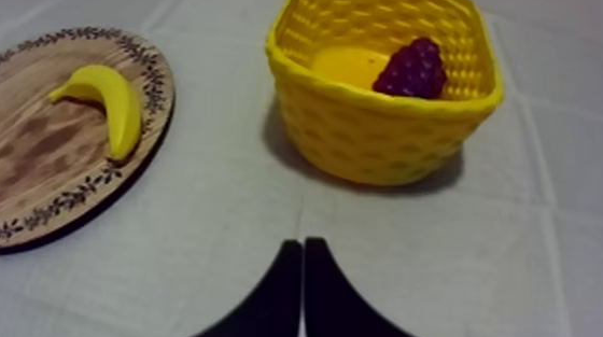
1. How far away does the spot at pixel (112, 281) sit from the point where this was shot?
Estimated at 26.1 centimeters.
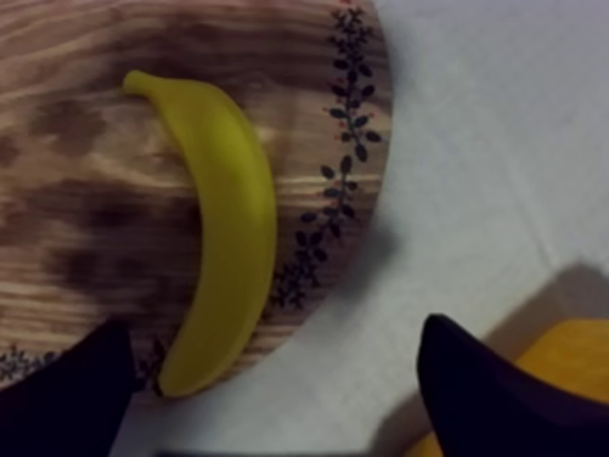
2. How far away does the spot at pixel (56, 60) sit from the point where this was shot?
Estimated at 19.4 centimeters.
